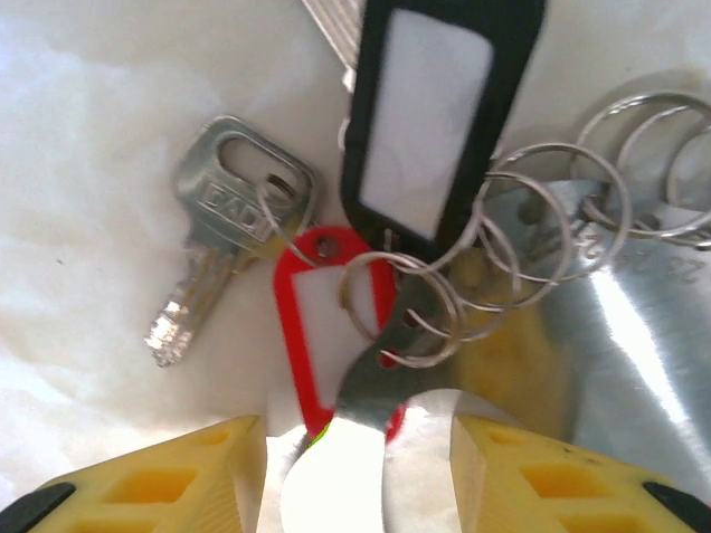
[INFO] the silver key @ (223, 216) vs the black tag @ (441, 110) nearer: The black tag.
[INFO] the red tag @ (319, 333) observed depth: 8.5 centimeters.
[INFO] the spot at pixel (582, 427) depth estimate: 8.9 centimeters.
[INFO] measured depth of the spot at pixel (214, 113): 7.7 centimeters.
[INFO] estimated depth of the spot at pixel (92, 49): 7.6 centimeters.
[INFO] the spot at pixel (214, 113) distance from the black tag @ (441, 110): 4.1 centimeters.
